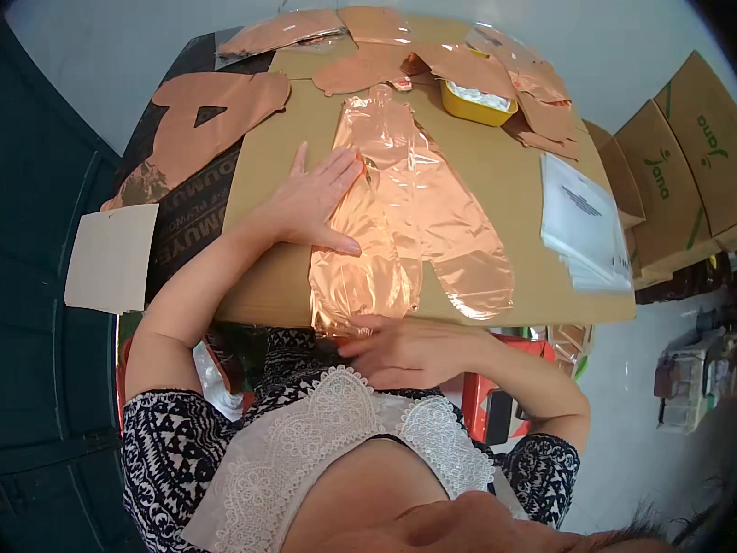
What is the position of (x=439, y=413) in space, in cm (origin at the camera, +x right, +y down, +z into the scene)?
(7.8, 14.6, 27.1)

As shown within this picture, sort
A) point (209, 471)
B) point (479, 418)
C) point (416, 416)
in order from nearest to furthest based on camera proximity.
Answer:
point (209, 471)
point (416, 416)
point (479, 418)

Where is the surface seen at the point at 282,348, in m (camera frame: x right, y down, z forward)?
(-0.170, 0.144, 0.534)

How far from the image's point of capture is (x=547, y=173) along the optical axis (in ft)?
1.357

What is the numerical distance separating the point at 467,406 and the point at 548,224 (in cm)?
53.0

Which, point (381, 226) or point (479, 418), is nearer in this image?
point (381, 226)

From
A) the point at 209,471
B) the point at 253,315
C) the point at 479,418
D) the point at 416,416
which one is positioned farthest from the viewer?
the point at 479,418

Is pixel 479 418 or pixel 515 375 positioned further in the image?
pixel 479 418

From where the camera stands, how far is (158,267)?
0.353 metres

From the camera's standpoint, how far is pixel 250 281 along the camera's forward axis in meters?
0.356

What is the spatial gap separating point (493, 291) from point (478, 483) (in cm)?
25.0

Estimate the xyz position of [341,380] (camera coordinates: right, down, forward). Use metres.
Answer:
(-0.027, 0.105, 0.270)

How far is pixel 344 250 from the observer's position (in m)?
0.357

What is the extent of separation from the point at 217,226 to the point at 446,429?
1.297 ft

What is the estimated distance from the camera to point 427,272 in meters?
0.364

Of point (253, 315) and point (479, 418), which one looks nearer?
point (253, 315)

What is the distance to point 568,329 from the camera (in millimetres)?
977

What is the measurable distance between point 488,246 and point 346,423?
296 millimetres

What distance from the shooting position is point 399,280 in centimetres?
35.9

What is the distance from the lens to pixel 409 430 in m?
0.240

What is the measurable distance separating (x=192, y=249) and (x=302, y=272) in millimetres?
181

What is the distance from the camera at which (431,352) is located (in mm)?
269

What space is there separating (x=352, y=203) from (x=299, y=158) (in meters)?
0.103
